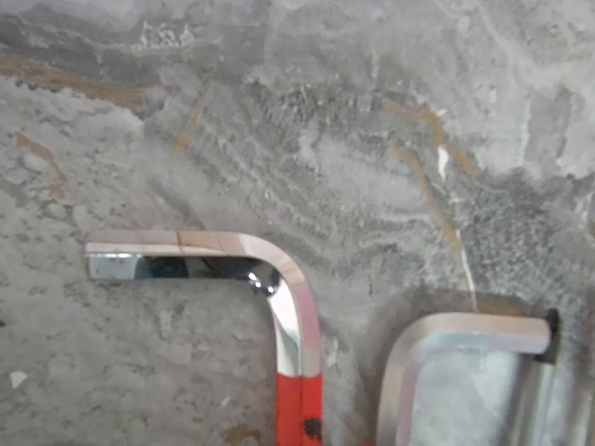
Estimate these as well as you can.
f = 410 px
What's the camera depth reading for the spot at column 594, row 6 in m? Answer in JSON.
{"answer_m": 0.12}
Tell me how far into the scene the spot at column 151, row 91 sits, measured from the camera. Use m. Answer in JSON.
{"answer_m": 0.10}
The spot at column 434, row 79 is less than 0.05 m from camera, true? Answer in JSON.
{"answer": false}
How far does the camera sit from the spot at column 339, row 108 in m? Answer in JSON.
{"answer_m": 0.10}
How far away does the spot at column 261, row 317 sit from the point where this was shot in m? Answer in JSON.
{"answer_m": 0.10}
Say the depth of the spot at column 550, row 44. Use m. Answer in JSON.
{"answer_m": 0.11}
